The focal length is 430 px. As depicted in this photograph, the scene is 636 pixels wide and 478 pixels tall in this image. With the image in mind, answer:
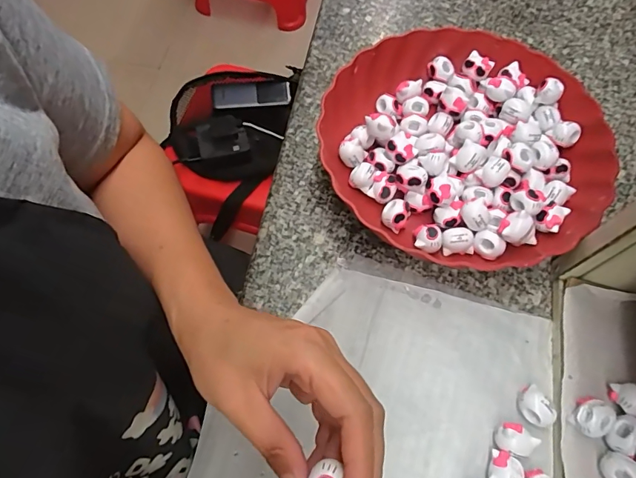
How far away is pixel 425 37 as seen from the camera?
1.370 feet

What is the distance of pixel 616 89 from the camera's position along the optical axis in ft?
1.48

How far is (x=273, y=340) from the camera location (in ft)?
0.64

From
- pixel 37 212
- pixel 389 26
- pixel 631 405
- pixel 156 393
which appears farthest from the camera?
pixel 389 26

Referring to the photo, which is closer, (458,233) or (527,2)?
(458,233)

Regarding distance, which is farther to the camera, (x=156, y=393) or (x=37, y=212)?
(x=156, y=393)

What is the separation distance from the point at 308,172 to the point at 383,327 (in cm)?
16.0

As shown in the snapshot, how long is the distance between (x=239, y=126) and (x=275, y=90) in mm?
88

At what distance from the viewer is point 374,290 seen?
344 mm

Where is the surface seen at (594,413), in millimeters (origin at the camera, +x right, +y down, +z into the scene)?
(181, 114, 280)

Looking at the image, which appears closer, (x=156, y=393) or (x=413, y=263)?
(x=156, y=393)

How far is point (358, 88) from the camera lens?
409 millimetres

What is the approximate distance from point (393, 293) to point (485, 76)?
0.24 meters

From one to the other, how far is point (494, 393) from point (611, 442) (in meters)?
0.07

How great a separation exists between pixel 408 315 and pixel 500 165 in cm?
14.5

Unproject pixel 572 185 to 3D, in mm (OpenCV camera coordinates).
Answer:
(220, -46, 372)

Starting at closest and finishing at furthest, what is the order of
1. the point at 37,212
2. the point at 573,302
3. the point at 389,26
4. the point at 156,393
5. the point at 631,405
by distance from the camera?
the point at 37,212
the point at 156,393
the point at 631,405
the point at 573,302
the point at 389,26

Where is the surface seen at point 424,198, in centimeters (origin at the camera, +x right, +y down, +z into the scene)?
(9.0, -3.4, 36.5)

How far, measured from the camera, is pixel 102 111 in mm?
278

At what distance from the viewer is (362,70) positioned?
409 mm

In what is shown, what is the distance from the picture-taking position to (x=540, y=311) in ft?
1.13

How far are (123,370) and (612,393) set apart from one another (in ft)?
1.03

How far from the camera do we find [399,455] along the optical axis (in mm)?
295
